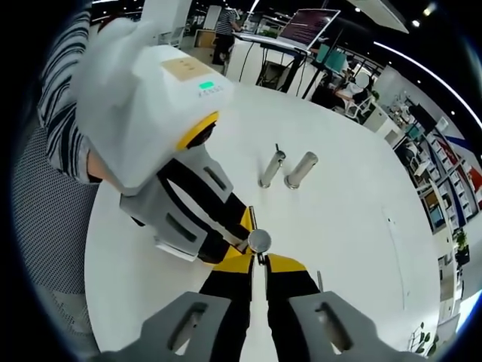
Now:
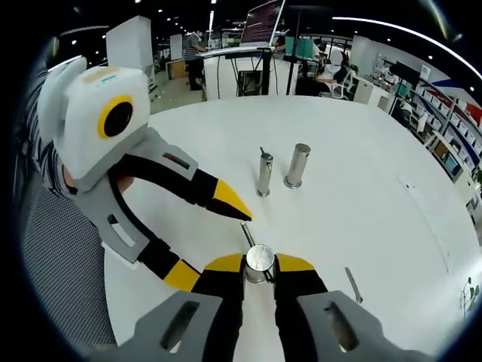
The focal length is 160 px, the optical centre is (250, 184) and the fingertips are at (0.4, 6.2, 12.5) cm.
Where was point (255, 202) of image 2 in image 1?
[256, 191]
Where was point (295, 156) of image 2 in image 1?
[303, 161]
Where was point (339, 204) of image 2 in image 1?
[326, 215]
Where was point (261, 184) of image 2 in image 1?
[265, 176]
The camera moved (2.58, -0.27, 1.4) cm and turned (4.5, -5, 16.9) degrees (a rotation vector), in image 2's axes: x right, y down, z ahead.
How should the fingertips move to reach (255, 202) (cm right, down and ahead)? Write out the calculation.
Same point in image 1: (256, 191)
Lens distortion: small
With the camera's turn undone = (256, 191) rotated by (-4.5, 5, -16.9) degrees = (274, 199)
Shift in x = 274 − 255 = 19 px
Pixels from centre = 274 − 250 = 24 px
Depth = (focal length × move right − pixels from centre × move ahead) / shift = (160 × 2.58 − 24 × 1.4) / 19 = (412.8 − 33.6) / 19 = 379.2 / 19 = 20.0 cm
Right of the camera = (x − centre x) × depth / focal length = (255 − 250) × 20.0 / 160 = 0.6 cm
Down from the camera = (y − centre y) × depth / focal length = (202 − 184) × 20.0 / 160 = 2.2 cm
Offset = (right, down, depth) − fingertips = (0.6, 2.2, 20.0) − (0.4, 6.2, 12.5) = (0.2, -4.0, 7.5) cm
If I closed now, would that point be between the fingertips? no
